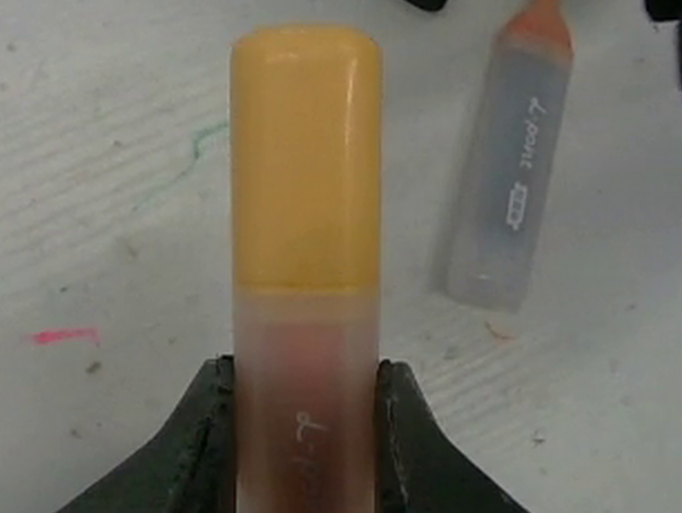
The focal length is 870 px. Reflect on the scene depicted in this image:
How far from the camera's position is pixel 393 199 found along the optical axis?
0.240 m

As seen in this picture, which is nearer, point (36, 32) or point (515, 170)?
point (36, 32)

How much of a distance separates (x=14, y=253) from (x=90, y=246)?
0.057 feet

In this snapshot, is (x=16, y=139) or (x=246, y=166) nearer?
(x=246, y=166)

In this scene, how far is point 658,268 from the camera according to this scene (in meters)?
0.266

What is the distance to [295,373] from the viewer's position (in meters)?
0.134

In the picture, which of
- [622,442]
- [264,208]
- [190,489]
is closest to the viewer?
[190,489]

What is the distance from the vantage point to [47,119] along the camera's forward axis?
0.214 meters

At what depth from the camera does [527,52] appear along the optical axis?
244 mm

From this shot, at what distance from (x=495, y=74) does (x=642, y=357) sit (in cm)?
9.6

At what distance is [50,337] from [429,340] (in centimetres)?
9.8

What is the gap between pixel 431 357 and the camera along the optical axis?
239 mm

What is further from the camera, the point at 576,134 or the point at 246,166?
the point at 576,134

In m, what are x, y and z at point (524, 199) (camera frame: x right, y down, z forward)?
(0.051, -0.016, 0.237)

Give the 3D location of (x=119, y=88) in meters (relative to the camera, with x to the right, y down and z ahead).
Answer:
(-0.056, -0.043, 0.220)

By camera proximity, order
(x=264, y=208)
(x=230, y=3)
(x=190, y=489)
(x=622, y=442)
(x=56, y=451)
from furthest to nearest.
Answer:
(x=622, y=442) > (x=230, y=3) > (x=56, y=451) > (x=264, y=208) > (x=190, y=489)

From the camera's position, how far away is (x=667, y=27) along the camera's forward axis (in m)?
0.277

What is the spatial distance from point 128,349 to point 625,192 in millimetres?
154

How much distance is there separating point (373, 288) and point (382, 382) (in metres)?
0.015

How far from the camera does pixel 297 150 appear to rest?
0.429 feet

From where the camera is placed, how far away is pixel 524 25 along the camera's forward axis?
0.246 metres

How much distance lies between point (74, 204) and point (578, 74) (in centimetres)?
15.3

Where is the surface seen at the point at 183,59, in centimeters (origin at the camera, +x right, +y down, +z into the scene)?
(-4.1, -5.1, 22.6)
